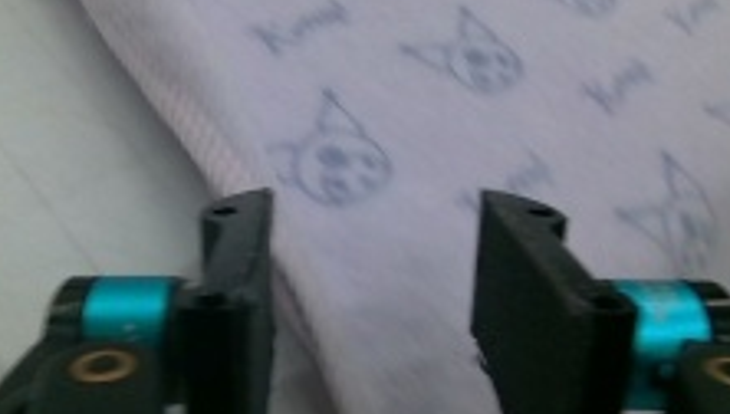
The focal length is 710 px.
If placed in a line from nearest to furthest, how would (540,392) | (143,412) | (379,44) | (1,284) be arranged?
(143,412)
(540,392)
(1,284)
(379,44)

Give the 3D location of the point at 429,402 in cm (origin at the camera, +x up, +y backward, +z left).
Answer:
(-2.7, -9.8, -0.9)

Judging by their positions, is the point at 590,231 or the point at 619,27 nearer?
the point at 590,231

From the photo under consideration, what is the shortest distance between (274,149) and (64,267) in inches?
1.62

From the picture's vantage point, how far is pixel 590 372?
7.3cm

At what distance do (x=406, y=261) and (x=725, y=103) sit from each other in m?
0.126

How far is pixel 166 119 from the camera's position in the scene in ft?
0.401

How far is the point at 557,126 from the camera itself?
0.554 ft

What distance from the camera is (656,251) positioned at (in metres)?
0.147

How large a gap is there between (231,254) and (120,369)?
0.019m

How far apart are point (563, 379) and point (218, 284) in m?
0.037

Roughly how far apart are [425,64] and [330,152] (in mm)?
47

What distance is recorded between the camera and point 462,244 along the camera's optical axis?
0.126 meters

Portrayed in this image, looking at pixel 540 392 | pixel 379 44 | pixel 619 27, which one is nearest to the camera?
pixel 540 392

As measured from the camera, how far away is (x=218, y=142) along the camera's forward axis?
0.113 meters

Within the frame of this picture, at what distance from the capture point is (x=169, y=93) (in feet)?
0.397

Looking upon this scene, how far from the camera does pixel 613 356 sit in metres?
0.072

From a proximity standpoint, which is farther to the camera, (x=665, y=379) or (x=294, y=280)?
(x=294, y=280)

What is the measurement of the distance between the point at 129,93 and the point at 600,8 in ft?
0.457

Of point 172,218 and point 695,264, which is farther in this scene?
point 695,264

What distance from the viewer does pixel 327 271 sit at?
109mm

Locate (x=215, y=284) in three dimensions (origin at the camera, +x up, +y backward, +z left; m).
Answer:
(-0.008, -0.073, 0.016)

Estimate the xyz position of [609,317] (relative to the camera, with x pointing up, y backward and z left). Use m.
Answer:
(-0.011, -0.072, -0.024)
